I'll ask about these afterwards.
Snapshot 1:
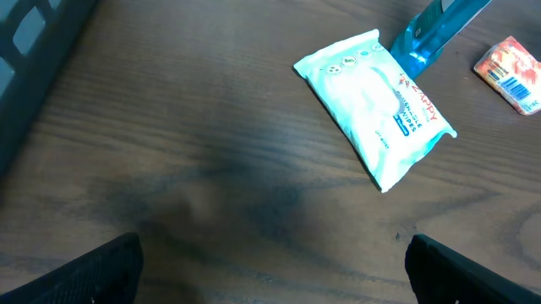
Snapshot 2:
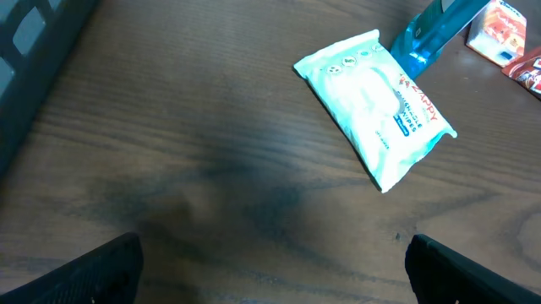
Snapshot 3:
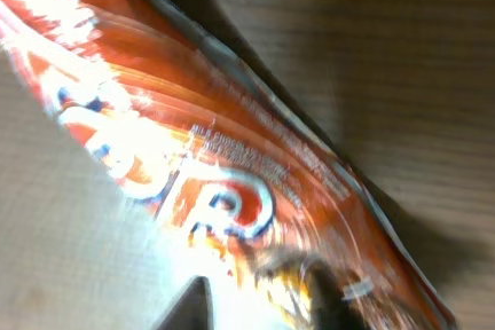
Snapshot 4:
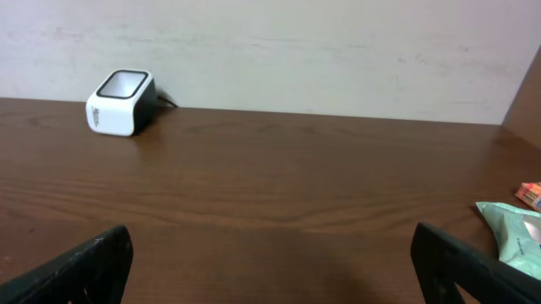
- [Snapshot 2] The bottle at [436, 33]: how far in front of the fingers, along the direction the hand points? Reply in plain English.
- Along the tool axis, the bottle at [436, 33] sits beyond the tool tip by 17.9 centimeters.
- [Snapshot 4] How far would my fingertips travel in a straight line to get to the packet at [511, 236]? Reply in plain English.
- Measured from the fingertips, the packet at [511, 236] is 33.7 centimeters away.
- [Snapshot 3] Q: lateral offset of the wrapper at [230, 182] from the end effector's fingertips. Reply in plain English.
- Taken left-right from the claw, the wrapper at [230, 182] is located 0.5 centimeters left.
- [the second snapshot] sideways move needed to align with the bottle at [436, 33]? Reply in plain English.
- Lining my fingers up with the bottle at [436, 33] takes a sideways move of 13.8 centimeters right.
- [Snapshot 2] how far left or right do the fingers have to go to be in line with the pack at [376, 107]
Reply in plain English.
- Compared with the fingertips, the pack at [376, 107] sits off to the side by 8.2 centimeters right.
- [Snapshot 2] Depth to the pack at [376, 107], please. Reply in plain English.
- The distance from the camera to the pack at [376, 107] is 21.4 centimeters.
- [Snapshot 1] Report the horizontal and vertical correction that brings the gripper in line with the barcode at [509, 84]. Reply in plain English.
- Before approaching the barcode at [509, 84], the arm must first move 24.5 centimeters right and 1.2 centimeters up.
